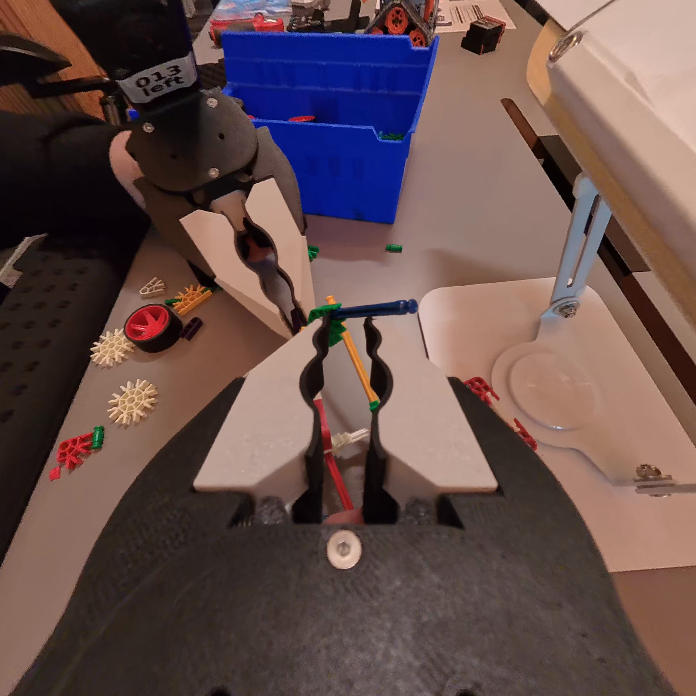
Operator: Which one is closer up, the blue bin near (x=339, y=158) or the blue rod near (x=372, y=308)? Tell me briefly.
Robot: The blue rod is nearer the lens.
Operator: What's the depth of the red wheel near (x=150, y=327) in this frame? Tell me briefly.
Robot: Looks like 0.273 meters.
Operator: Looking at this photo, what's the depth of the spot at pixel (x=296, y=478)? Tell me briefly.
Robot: 0.069 meters from the camera.
